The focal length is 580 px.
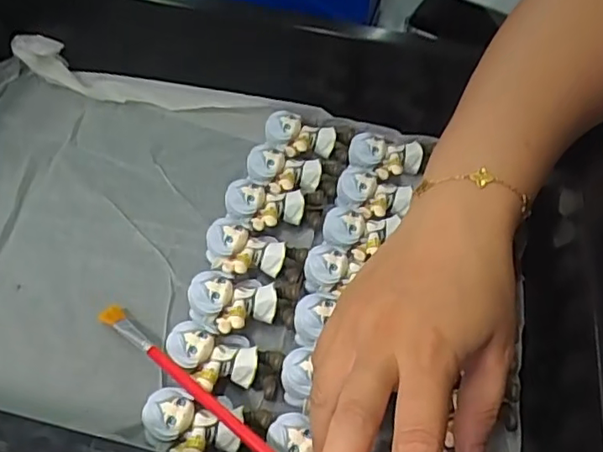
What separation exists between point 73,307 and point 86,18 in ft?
0.717

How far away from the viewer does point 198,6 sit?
381 millimetres

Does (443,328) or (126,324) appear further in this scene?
(126,324)

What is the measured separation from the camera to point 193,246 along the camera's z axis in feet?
1.237

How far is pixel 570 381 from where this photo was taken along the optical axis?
12.57 inches

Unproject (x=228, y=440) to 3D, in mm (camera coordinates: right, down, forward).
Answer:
(-36, 106, 289)

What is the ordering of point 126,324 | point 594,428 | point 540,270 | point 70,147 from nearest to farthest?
point 594,428 → point 126,324 → point 540,270 → point 70,147

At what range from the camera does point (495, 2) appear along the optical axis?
53.6cm

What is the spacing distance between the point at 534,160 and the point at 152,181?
252 mm

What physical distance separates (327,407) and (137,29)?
1.036ft

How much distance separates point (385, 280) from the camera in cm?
25.2

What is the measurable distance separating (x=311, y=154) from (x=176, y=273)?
131 mm

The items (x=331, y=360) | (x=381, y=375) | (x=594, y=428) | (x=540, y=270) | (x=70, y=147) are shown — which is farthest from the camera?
(x=70, y=147)

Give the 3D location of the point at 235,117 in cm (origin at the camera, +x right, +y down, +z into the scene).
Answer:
(-5.0, -8.3, 44.4)

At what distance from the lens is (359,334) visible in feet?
0.800

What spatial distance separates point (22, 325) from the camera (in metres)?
0.337

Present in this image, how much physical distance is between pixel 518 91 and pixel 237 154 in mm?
212

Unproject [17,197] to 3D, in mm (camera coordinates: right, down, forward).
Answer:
(-189, -19, 389)

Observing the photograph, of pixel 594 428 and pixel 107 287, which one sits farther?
pixel 107 287

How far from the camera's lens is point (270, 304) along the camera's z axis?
1.098ft

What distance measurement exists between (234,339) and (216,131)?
0.176 m

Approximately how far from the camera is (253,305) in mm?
336

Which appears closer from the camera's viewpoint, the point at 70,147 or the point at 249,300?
the point at 249,300
